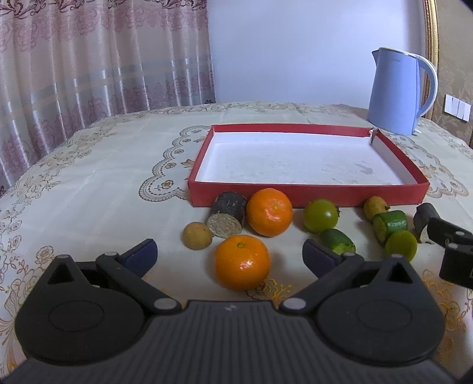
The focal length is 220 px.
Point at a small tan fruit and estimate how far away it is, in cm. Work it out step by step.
Location: (197, 235)
Endpoints: (181, 234), (212, 238)
Apparent size = √((212 - 181)² + (238 - 234)²) = 31 px
True size ≈ 2.7 cm
Distance from the camera = focal length × true size / apparent size = 220 × 2.7 / 31 = 19.2 cm
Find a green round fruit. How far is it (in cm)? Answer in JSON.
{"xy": [321, 216], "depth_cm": 19.1}
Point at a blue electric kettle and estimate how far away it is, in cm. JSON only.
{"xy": [398, 93], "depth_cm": 40.4}
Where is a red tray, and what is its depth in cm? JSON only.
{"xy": [307, 194], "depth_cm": 21.7}
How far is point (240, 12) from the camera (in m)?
0.958
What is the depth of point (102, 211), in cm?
24.5
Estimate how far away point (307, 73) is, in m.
1.016
